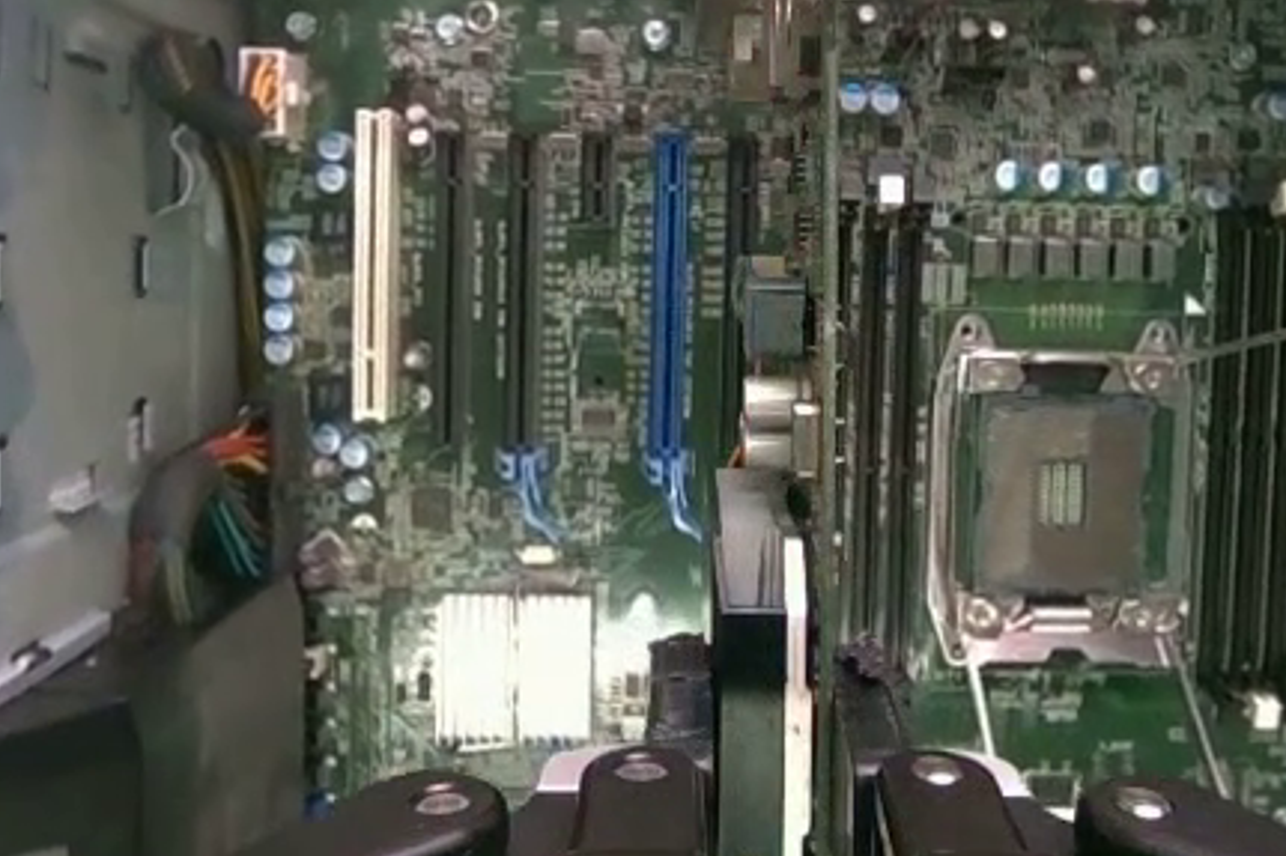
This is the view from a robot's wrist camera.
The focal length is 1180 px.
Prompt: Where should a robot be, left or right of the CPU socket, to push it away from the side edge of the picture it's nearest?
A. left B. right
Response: B

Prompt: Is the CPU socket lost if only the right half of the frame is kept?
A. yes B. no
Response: B

